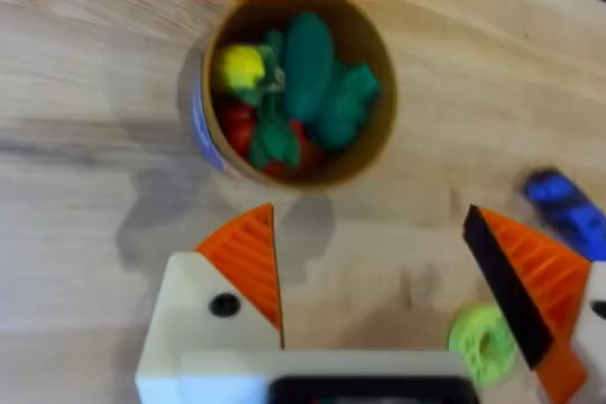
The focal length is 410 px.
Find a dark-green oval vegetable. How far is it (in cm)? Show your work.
Location: (310, 51)
Endpoints: (284, 69), (334, 69)
Apparent size = 334 - 284 = 50 px
Actual size ≈ 3.4 cm
Distance = focal length × actual size / apparent size = 410 × 3.4 / 50 = 27.9 cm
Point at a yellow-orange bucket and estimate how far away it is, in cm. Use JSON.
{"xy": [213, 124], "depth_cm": 23.9}
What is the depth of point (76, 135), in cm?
29.9
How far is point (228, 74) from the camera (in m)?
0.25
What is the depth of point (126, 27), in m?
0.31
